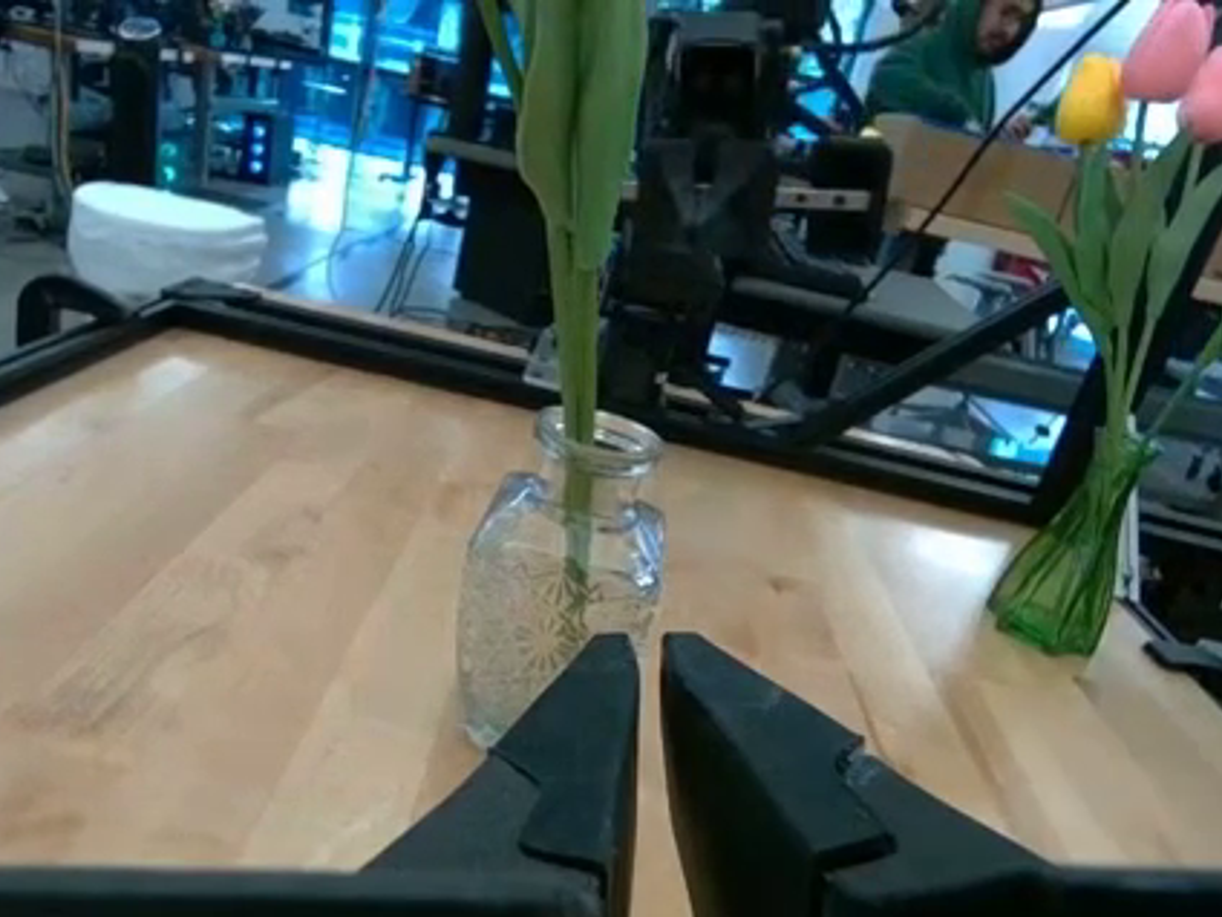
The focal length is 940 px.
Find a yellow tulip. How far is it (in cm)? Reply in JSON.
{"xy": [1093, 111], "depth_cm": 49.0}
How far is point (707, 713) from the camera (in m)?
0.084
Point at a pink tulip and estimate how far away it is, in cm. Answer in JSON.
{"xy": [1217, 99], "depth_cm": 47.9}
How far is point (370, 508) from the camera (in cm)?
53.0
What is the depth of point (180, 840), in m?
0.289
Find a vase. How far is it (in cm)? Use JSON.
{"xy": [563, 560], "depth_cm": 31.8}
